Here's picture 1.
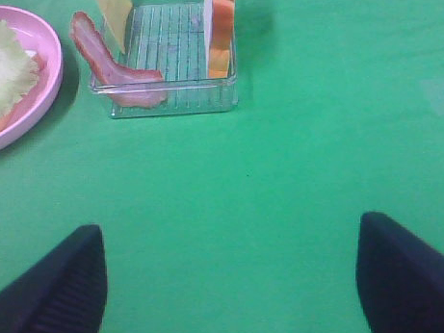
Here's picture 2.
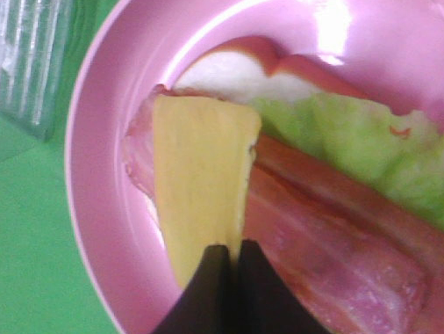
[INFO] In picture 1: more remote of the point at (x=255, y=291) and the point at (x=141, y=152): the point at (x=141, y=152)
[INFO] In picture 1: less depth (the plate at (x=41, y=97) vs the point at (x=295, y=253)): the point at (x=295, y=253)
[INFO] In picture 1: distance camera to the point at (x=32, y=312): 3.2 in
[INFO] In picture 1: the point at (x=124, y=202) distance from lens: 16.1 in
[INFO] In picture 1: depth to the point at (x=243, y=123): 17.7 in
